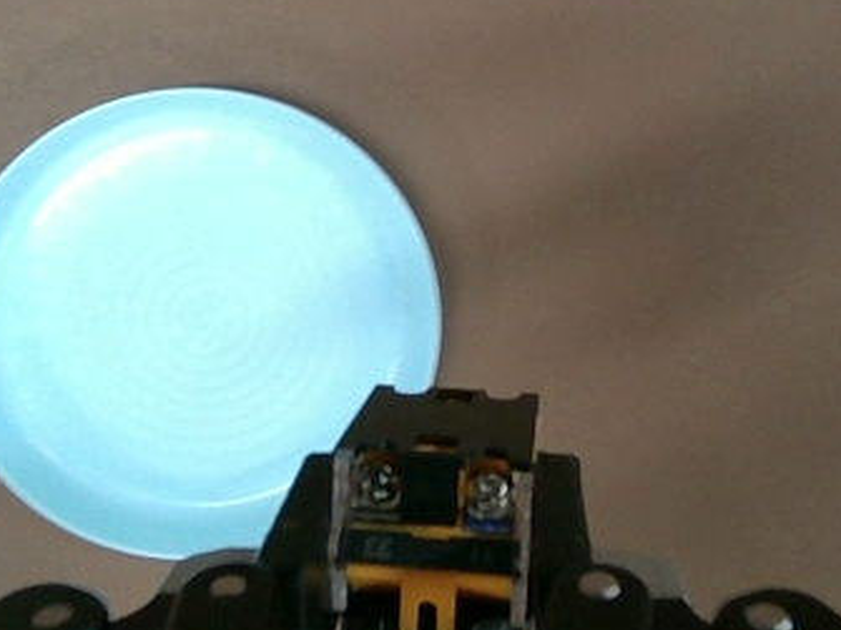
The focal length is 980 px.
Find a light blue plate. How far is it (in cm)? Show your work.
Location: (192, 279)
Opposite edges: (0, 477), (357, 146)
Size in the image = sqrt((357 - 0)**2 + (477 - 146)**2) = 487 px
Actual size ~ 18.5 cm
Depth = focal length * actual size / size in the image = 980 * 18.5 / 487 = 37.2 cm
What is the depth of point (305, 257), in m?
0.388
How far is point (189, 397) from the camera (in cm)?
38.6
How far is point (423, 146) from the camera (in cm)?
39.6
